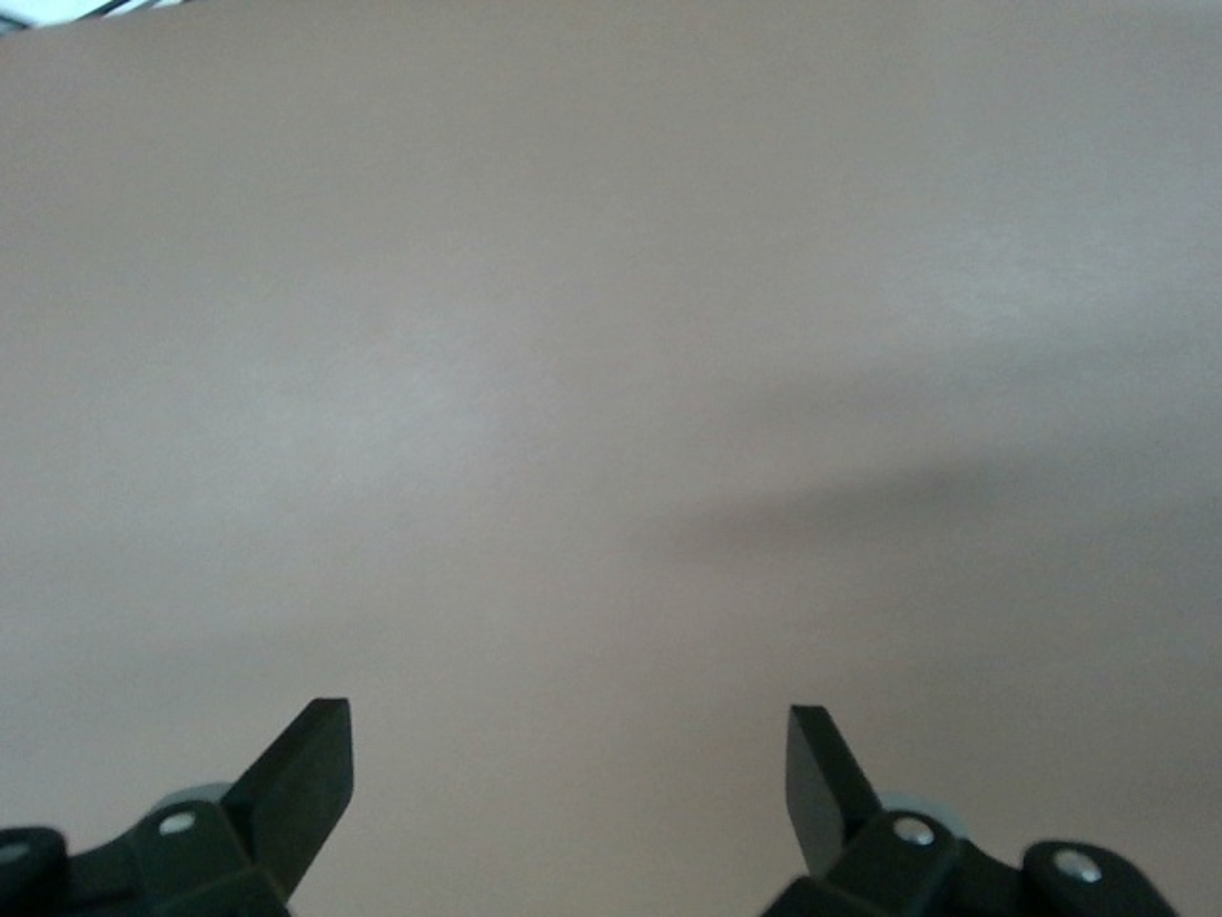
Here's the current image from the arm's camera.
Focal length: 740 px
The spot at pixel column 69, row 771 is 0 mm above the table.
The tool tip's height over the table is 324 mm.
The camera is 483 mm above the table.
